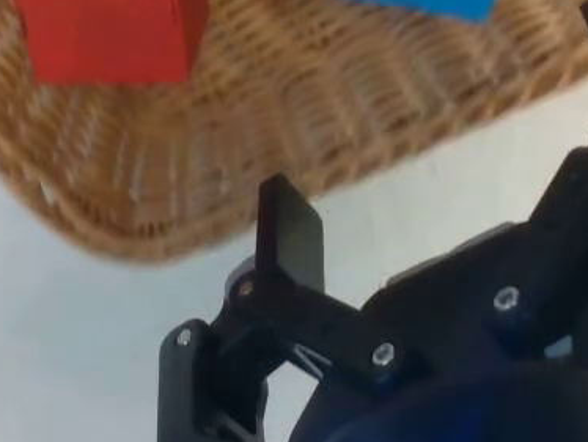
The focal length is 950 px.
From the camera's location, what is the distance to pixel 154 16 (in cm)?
28.5

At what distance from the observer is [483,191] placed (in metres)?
0.403

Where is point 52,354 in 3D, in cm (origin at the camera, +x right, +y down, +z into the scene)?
(-11.9, 6.6, 47.6)

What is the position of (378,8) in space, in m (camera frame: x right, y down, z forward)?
(0.030, -0.076, 0.344)

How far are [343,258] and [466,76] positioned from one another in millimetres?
135

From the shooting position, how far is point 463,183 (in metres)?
0.401

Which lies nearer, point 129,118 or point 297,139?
point 297,139

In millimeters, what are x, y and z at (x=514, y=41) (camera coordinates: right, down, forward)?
(72, -59, 314)

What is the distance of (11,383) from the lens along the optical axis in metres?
0.490

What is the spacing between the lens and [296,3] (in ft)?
1.127

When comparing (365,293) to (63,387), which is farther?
(63,387)

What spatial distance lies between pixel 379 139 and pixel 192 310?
170 millimetres

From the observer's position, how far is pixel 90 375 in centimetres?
48.3

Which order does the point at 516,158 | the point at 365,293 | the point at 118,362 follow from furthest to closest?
the point at 118,362, the point at 365,293, the point at 516,158

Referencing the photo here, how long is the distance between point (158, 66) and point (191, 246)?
0.242ft

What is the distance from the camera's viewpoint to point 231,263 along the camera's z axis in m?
0.433

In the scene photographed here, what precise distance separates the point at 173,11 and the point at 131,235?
94 mm

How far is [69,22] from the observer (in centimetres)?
28.8

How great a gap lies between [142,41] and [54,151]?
69mm

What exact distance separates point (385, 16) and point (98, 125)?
0.113 meters

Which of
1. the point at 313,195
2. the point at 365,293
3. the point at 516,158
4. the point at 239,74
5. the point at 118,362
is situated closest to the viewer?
the point at 313,195

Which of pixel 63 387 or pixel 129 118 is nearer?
pixel 129 118

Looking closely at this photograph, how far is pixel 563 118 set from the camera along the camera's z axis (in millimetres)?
381
